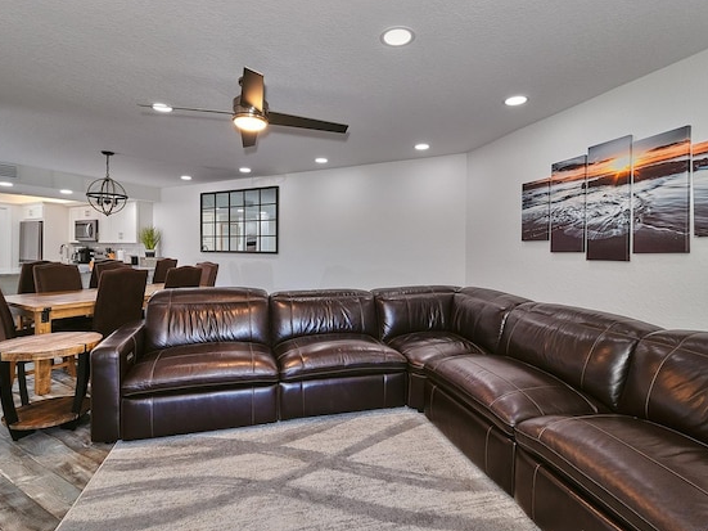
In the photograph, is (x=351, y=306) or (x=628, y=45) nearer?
(x=628, y=45)

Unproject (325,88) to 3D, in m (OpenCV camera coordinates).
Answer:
(-0.22, -1.38, 2.87)

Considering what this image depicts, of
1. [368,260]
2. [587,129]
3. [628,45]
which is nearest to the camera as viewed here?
[628,45]

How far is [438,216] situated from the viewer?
5.01m

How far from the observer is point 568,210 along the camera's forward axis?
334 cm

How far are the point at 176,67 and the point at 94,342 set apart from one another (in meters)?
2.07

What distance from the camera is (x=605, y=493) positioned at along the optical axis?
133 centimetres

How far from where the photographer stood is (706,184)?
2.31m

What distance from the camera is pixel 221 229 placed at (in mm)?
6898

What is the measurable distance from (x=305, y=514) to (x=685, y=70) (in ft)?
11.6

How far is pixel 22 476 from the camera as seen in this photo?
6.87 feet

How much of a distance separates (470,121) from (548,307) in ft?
6.56

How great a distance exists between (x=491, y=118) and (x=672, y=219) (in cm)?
176

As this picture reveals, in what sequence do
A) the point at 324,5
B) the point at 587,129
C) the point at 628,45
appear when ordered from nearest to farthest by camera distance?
the point at 324,5, the point at 628,45, the point at 587,129

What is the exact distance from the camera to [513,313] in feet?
9.57

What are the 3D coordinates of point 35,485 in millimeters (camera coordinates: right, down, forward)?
(-1765, 1216, 2012)

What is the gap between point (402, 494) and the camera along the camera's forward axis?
6.31 feet

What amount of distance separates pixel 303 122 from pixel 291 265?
12.3 feet

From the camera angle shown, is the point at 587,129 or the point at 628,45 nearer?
the point at 628,45

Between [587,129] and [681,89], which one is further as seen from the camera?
[587,129]

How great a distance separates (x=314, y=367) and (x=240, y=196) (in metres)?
4.71

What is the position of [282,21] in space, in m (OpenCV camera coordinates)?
(-0.40, -1.34, 2.03)

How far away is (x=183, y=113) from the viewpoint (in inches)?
135
